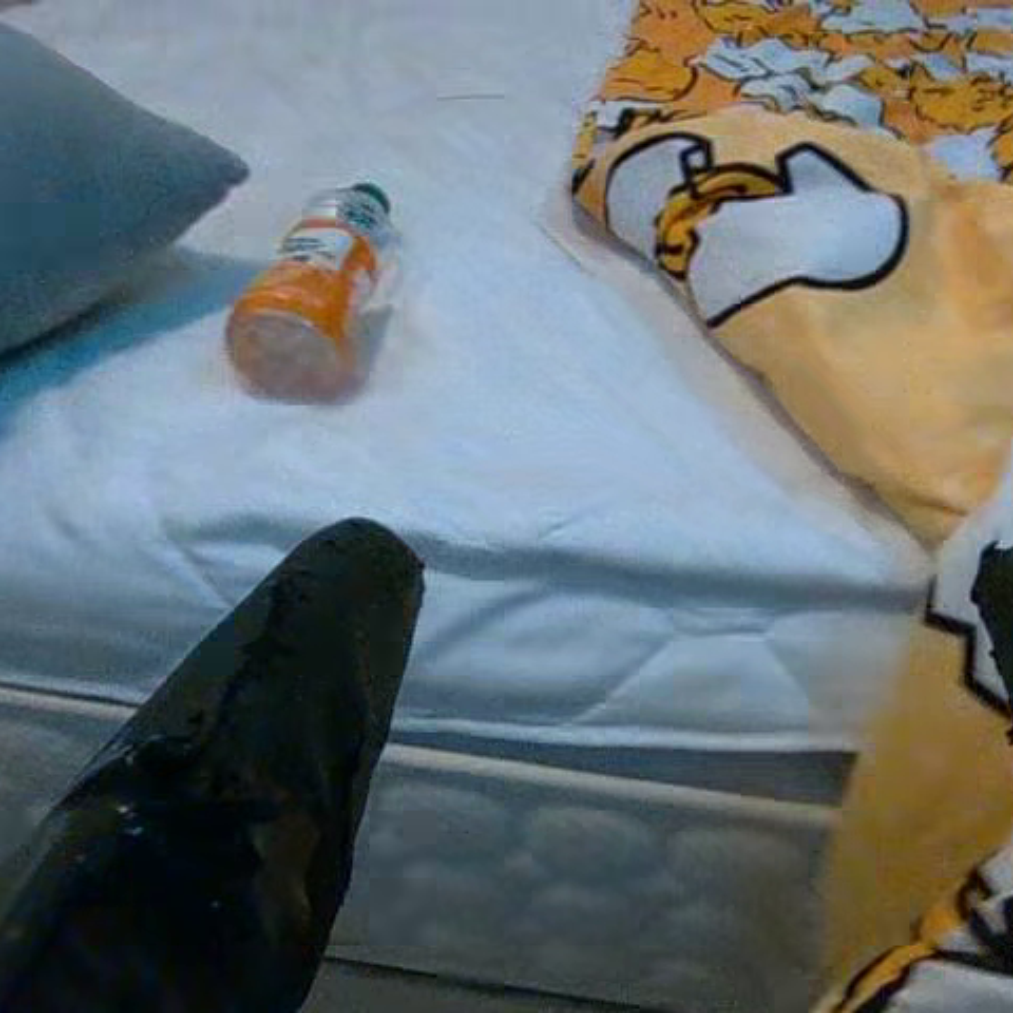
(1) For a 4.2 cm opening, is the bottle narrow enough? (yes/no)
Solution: no
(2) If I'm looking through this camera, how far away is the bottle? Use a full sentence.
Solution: The estimated depth of the bottle from the camera is 40.8 cm.
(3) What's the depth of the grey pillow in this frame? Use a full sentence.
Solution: In camera coordinates, the grey pillow has a depth of 40.4 cm.
